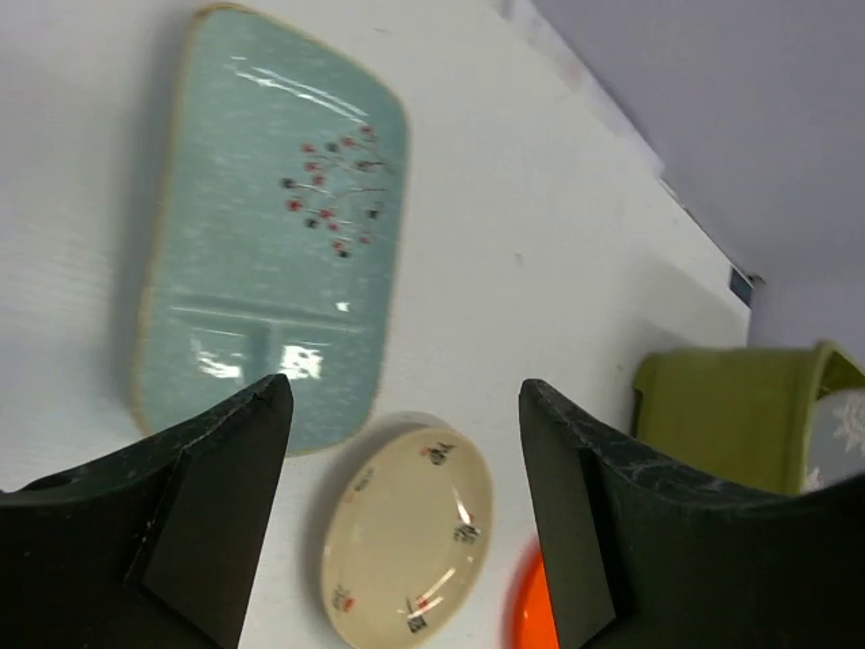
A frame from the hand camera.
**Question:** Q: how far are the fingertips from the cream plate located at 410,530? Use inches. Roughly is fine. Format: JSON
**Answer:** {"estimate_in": 10}

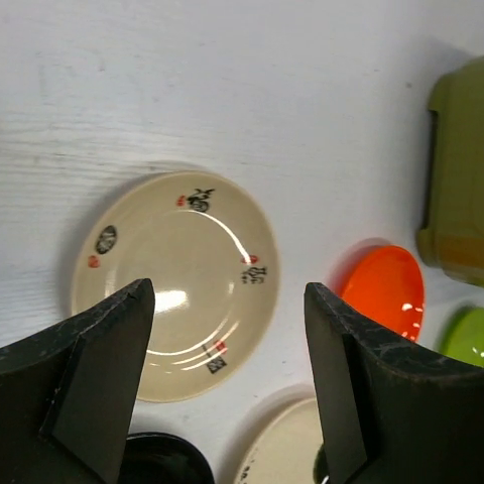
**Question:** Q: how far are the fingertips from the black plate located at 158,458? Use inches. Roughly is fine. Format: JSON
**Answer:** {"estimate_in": 7}

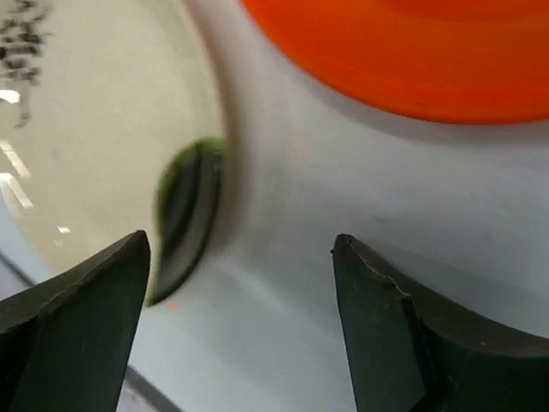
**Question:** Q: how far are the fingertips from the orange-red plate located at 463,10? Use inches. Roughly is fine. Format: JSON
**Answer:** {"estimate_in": 4}

